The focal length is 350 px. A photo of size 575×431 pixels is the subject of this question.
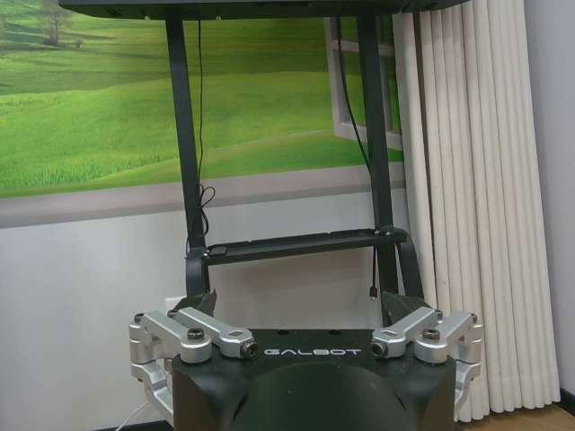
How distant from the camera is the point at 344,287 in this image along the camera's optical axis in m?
1.110

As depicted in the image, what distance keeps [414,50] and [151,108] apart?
2.522 feet

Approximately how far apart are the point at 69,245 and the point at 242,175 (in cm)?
54.3

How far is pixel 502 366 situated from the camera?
100.9 cm

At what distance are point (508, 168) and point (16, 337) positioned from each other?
1.500m

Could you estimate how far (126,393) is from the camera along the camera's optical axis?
105.5cm

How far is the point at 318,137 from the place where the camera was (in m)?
1.076

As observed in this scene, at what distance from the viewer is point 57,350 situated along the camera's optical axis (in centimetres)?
102.9

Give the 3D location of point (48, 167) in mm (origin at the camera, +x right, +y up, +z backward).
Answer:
(-676, 149, -1001)

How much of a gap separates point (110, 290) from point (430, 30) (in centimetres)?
117.9

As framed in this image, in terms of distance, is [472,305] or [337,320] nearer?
[472,305]

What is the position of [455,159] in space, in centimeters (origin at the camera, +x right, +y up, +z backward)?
(48.1, 16.8, -97.7)

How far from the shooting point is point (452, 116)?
3.195 feet

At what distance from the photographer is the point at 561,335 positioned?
102.9cm

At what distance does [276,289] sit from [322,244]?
1.154ft

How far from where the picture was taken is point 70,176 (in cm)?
100.9

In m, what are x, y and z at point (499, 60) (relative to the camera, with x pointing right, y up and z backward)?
(0.603, 0.445, -0.974)

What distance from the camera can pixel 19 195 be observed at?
0.996 metres

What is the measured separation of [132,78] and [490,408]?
4.662ft
